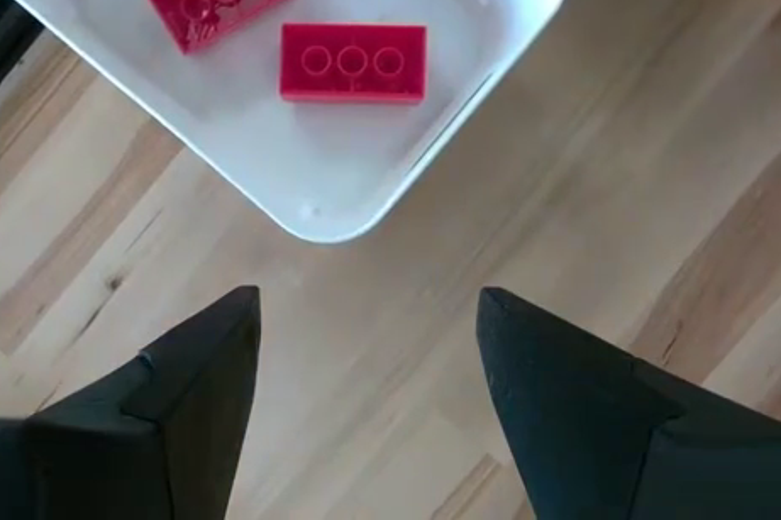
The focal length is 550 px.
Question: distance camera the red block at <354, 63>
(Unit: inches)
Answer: 9.8 inches

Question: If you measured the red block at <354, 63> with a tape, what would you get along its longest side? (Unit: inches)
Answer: 2.5 inches

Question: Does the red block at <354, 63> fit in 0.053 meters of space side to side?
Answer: Yes

